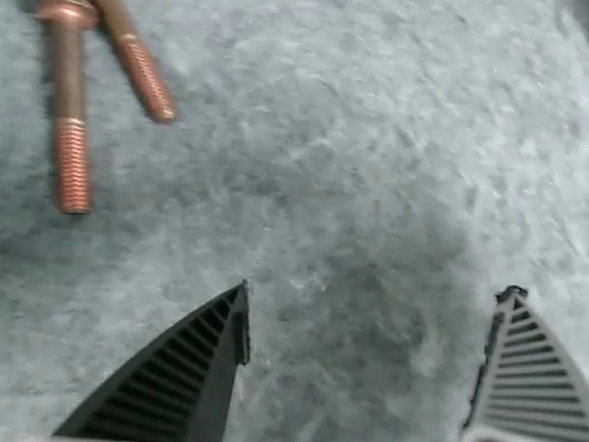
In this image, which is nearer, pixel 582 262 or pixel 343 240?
pixel 343 240

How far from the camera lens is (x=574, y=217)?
0.242 m

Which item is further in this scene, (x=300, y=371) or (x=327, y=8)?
(x=327, y=8)

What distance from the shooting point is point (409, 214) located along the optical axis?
0.685 feet

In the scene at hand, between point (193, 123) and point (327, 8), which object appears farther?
point (327, 8)

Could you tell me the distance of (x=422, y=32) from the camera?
9.05 inches

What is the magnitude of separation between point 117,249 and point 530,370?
0.421 feet

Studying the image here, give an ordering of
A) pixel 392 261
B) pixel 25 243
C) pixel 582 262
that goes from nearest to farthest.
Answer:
pixel 25 243, pixel 392 261, pixel 582 262

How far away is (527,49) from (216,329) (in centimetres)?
22.2

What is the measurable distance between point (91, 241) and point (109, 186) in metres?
0.020

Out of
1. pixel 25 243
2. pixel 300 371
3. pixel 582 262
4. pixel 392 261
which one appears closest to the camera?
pixel 25 243

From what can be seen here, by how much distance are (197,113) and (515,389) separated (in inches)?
5.56

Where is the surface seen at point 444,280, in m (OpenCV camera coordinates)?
(0.062, 0.025, 0.209)

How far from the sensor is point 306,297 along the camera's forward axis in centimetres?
18.6

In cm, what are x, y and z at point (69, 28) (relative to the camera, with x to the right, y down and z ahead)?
(-7.5, -6.4, 16.5)

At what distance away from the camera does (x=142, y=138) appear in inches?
6.89

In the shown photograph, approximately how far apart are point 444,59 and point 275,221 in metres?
0.115

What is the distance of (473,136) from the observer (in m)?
0.229

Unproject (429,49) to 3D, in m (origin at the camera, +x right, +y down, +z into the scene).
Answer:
(0.061, -0.078, 0.229)

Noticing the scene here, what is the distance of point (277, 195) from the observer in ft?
0.622

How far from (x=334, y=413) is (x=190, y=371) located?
0.319 ft

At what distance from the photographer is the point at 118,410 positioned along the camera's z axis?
0.286 feet

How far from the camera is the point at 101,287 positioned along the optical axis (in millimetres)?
162
